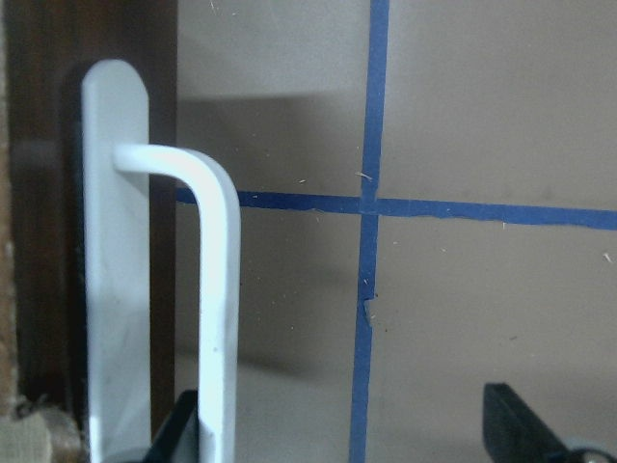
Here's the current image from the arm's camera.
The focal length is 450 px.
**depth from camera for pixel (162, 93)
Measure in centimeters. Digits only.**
15.9

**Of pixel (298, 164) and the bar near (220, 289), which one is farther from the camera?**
pixel (298, 164)

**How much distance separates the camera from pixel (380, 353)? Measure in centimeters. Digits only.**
26.5

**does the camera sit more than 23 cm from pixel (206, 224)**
nope

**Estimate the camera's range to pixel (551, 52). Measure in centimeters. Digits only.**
22.4

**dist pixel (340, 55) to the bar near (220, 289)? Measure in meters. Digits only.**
0.173

